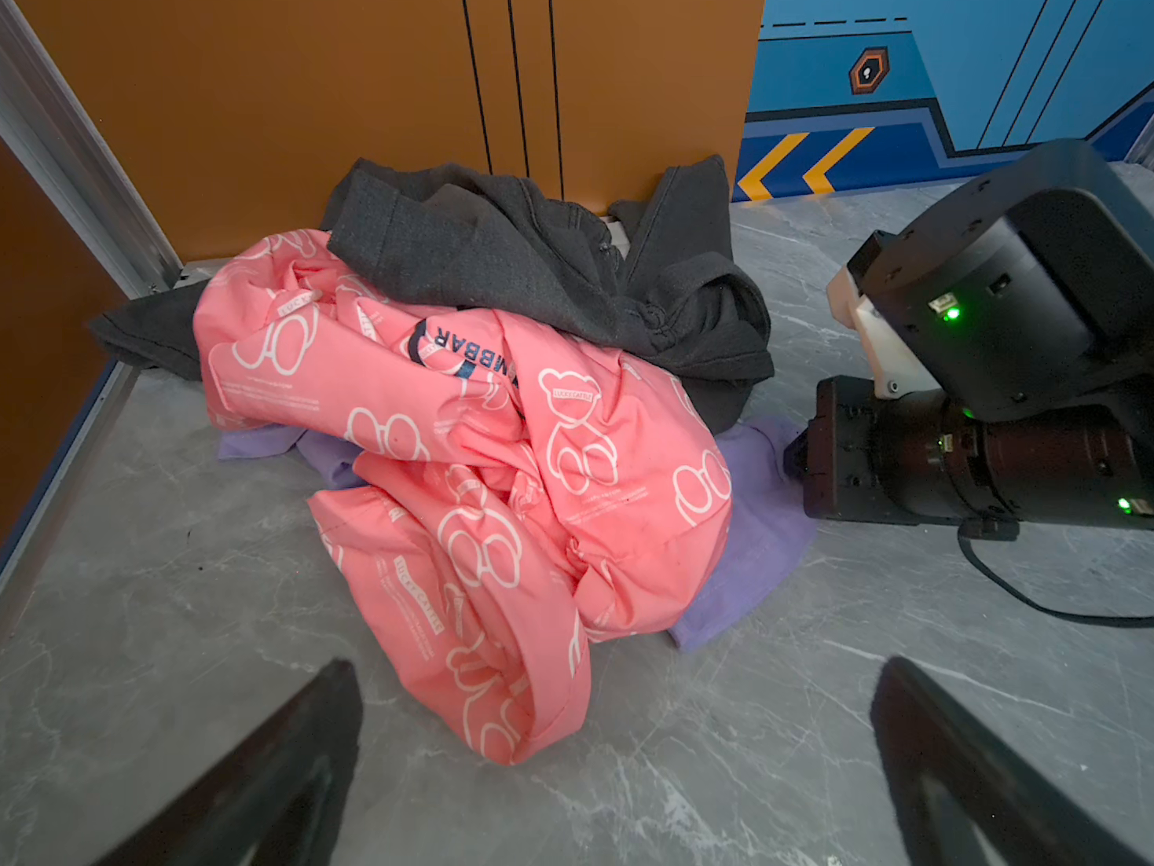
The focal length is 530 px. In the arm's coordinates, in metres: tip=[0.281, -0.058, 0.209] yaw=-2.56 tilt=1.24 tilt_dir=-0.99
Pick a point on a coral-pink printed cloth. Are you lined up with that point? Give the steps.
Coral-pink printed cloth: pixel (485, 411)
Where the gripper would land, going straight down: (613, 844)
Error right in the image ≈ -0.063 m
Error up in the image ≈ 0.142 m
Image right, in the arm's axes = (cos(yaw), sin(yaw)) = (cos(-2.56), sin(-2.56)) = (-0.836, -0.549)
Image up, in the arm's axes = (-sin(yaw), cos(yaw)) = (0.549, -0.836)
Move = error right * image right + error up * image up = -0.063 * (-0.836, -0.549) + 0.142 * (0.549, -0.836) = (0.131, -0.084) m
Goal = tip + move = (0.281, -0.058) + (0.131, -0.084) = (0.412, -0.142) m
Length of the move = sqrt(0.131^2 + (-0.084)^2) = 0.156 m
Lined up (within 0.02 m)? 0.156 >= 0.02, so no
